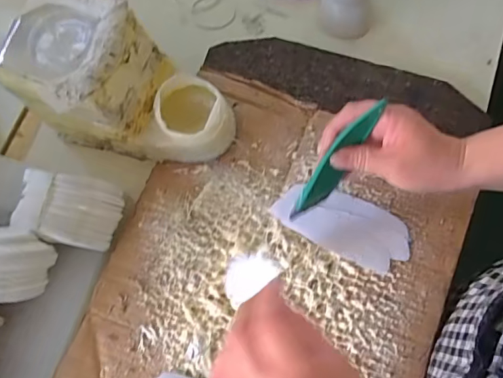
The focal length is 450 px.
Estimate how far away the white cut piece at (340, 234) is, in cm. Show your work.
Edge pixels: (281, 194), (409, 255)
True size: about 14.9 cm
Apparent size = sqrt((409 - 281)^2 + (255 - 194)^2) = 142 px
Depth = focal length * true size / apparent size = 450 * 14.9 / 142 = 47.2 cm
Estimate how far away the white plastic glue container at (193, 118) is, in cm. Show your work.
Edge pixels: (141, 134), (235, 134)
True size: about 10.0 cm
Apparent size = 235 - 141 = 94 px
Depth = focal length * true size / apparent size = 450 * 10.0 / 94 = 47.9 cm
